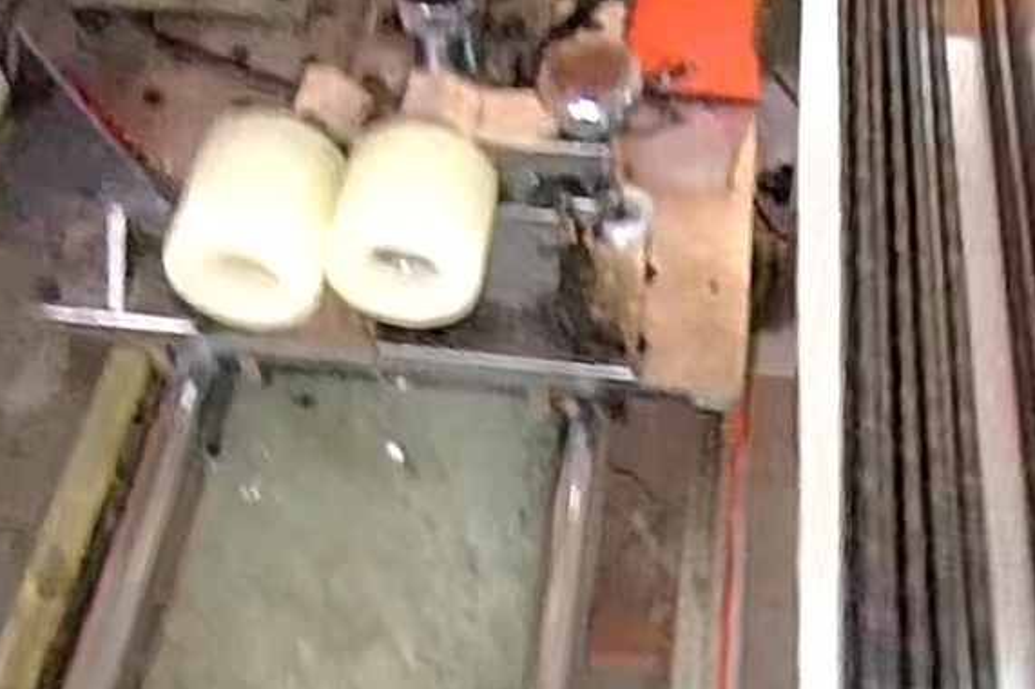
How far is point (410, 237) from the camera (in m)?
0.542
